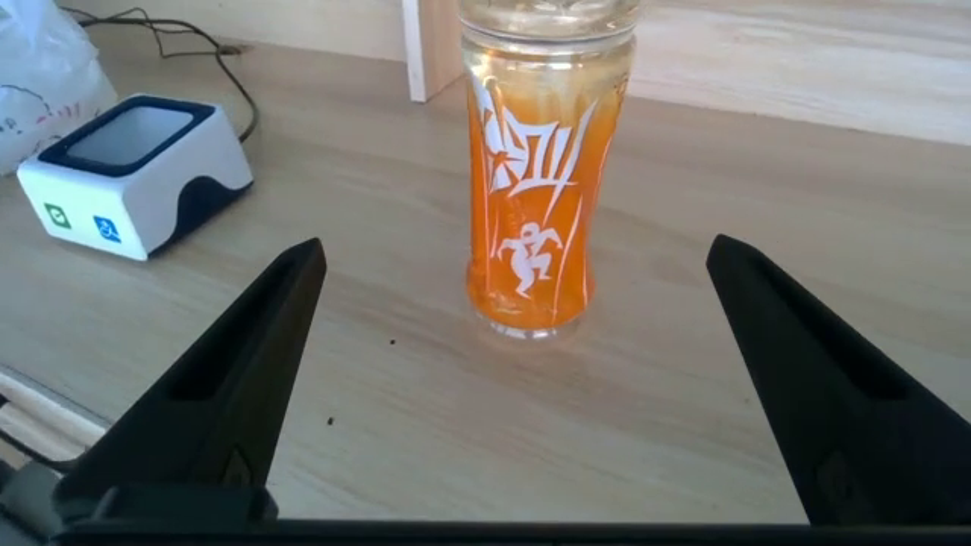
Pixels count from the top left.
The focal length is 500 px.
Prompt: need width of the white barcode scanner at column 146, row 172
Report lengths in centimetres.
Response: ~14 centimetres

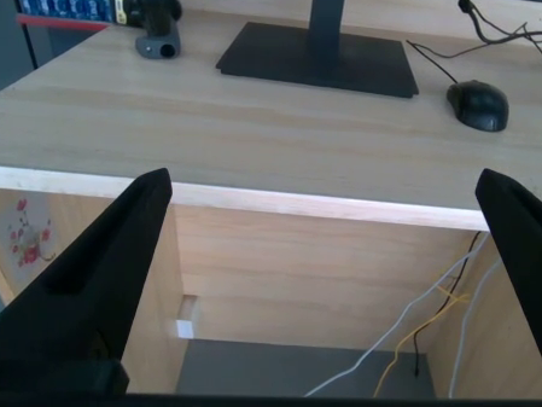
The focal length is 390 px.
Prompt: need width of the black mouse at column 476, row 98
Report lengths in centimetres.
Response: ~6 centimetres

